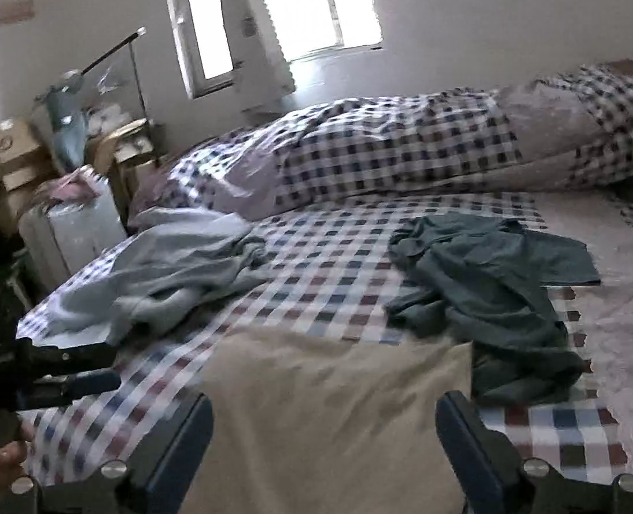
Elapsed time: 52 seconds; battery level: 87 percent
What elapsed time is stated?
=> The stated elapsed time is 52 seconds.
Which one's nearer, the surface at x=291, y=88 or the surface at x=376, y=439?
=> The surface at x=376, y=439.
Tell me how far into the scene the rolled checked duvet near x=420, y=149 sits, measured from the camera. Roughly is fine. Write numbers in words.
=> Eighty-four centimetres.
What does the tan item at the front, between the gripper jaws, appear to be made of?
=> Fabric.
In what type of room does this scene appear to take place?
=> A bedroom.
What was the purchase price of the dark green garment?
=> The photo does not show its price.
